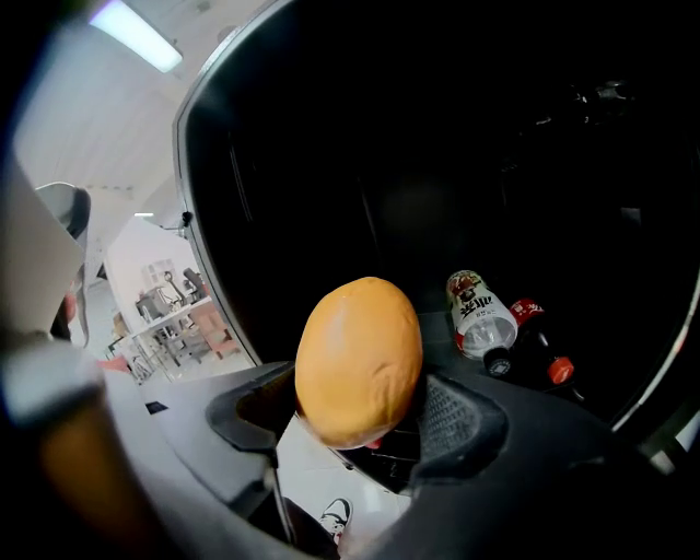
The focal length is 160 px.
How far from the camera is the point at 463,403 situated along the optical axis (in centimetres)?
4.8

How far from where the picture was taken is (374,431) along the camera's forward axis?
0.061 meters

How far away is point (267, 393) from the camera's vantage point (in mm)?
59

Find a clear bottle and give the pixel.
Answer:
(481, 313)

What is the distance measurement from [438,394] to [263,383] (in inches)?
3.01

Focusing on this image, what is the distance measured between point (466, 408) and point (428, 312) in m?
0.341

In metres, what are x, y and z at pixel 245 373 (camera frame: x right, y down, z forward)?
(-0.050, 0.042, 0.063)

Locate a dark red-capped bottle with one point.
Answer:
(537, 353)

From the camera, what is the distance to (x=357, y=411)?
60mm

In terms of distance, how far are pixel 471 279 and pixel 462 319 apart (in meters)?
0.099

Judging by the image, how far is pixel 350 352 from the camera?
0.214 ft

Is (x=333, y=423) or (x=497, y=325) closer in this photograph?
(x=333, y=423)

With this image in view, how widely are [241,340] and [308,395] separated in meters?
0.116

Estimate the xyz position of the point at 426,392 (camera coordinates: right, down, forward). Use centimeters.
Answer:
(3.6, 5.5, 7.1)

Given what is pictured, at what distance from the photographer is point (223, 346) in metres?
1.785

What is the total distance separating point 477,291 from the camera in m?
0.208

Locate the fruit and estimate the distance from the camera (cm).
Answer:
[358, 360], 6.4 cm

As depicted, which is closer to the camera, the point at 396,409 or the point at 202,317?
the point at 396,409

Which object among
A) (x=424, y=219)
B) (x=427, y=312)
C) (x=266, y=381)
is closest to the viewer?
(x=266, y=381)

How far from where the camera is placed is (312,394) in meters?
0.068
